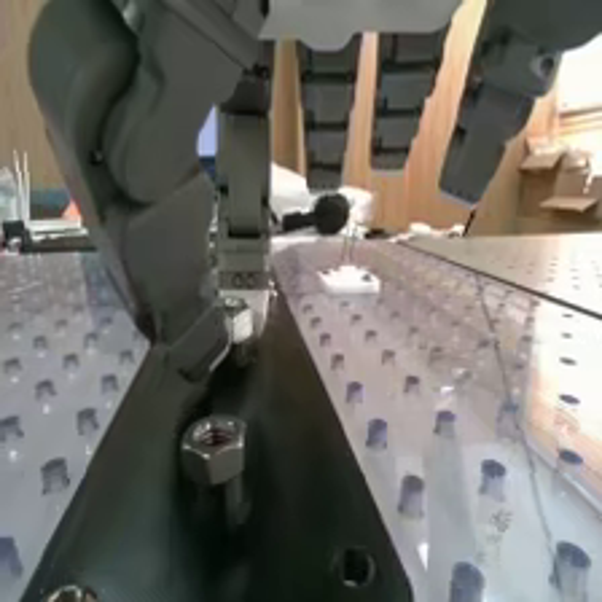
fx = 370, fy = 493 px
The black plate near (288,471) and the spot at pixel (439,210): how much farther off is the second one? Tell me briefly.
My estimate is 2.784 m.
Quick one: depth of the metal nut near (240,321)? Tell me briefly.
About 0.143 m from the camera.
Depth estimate for the spot at pixel (337,216), please. Tell me briefly.
Its depth is about 1.070 m.
What's the range from the camera to the spot at pixel (135,581)? Tell me briefly.
Its depth is about 0.068 m.
What's the depth to the spot at pixel (528,162)? Tell me briefly.
Its depth is about 2.880 m.
